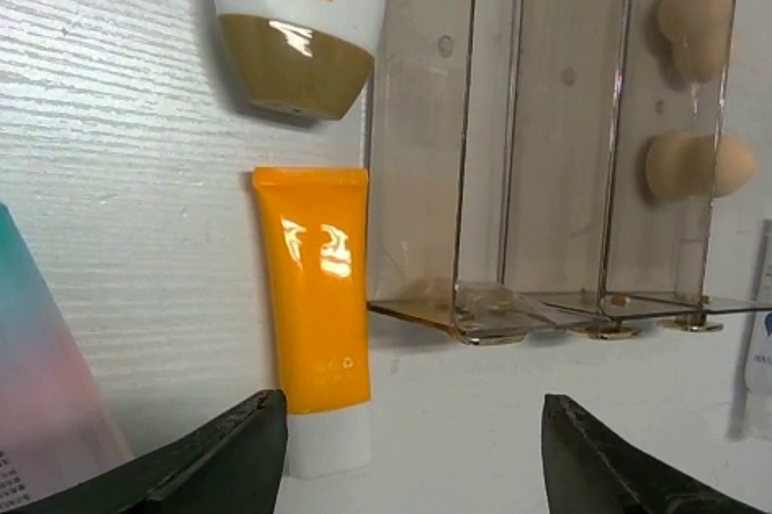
How long is the orange tube, as best you can tell?
1. 137 mm
2. 90 mm
3. 59 mm
4. 208 mm
2.
Before I pick it up, is the orange tube wider than 80 mm?
1. No
2. Yes
1.
depth from camera for the white bottle at (x=300, y=0)
1. 204 mm
2. 297 mm
3. 140 mm
4. 96 mm
1.
So how far away from us is the orange tube in this picture?
1. 484 mm
2. 233 mm
3. 1003 mm
4. 113 mm
2.
